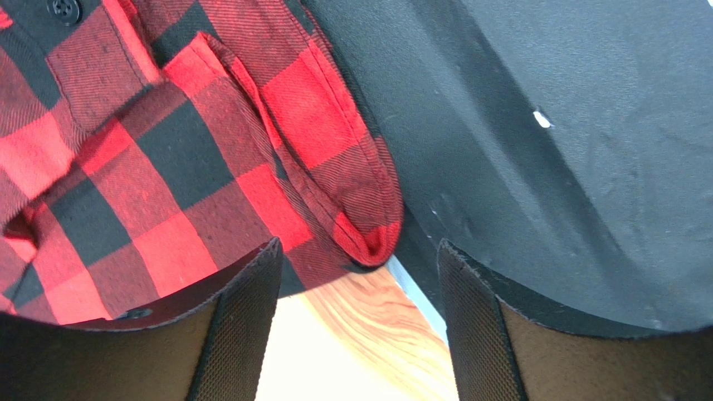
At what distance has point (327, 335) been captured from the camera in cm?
19.0

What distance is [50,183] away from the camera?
0.191m

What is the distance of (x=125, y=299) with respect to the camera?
21.1 centimetres

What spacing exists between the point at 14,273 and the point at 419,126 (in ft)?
0.849

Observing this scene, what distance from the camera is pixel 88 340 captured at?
4.4 cm

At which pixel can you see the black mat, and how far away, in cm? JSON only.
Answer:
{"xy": [543, 125], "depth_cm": 12.9}

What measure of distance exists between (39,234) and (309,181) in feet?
0.587

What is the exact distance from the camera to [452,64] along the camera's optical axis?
130 mm

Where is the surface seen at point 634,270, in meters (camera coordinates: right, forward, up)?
(0.106, 0.139, -0.026)

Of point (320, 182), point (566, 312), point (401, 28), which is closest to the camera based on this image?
point (566, 312)

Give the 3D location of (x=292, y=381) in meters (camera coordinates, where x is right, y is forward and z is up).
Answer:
(-0.040, 0.207, -0.102)

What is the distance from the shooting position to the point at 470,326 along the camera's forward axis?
104 mm

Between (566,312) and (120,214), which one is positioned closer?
(566,312)

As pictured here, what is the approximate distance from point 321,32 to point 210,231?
108 mm

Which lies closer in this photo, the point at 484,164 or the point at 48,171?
the point at 484,164

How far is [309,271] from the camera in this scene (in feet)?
0.557

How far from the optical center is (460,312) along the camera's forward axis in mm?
114

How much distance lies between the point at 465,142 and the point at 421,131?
1.7 cm
